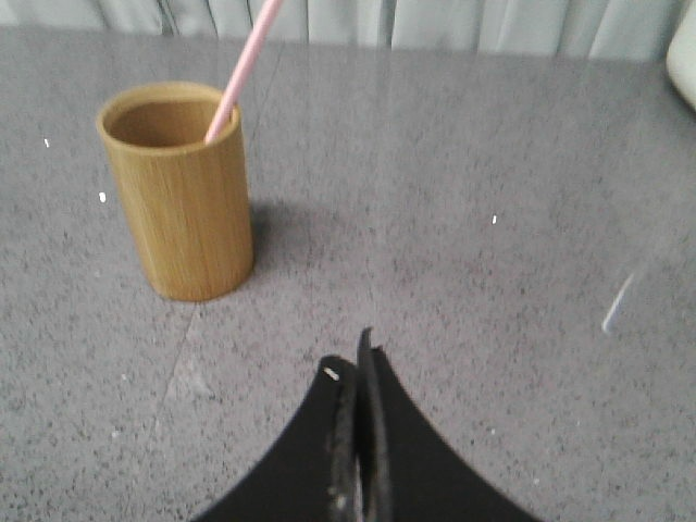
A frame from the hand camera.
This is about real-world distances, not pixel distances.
need distance the point at column 245, row 376 to the point at column 469, row 228 Answer: 222 millimeters
What's the z-distance of the point at column 296, row 444 from the camera? Answer: 79 millimeters
Could you estimate how far the point at column 469, row 228 is from the camera? Answer: 449 millimeters
Work out how far the point at column 450, row 437 is from the camera's viewpoint. Answer: 318 millimeters
Depth of the point at column 330, row 400 from the viewer? Answer: 91 millimeters
How far back is the point at column 245, row 376 relative to the point at column 457, row 492, as seen by the camera? Answer: 276 millimeters
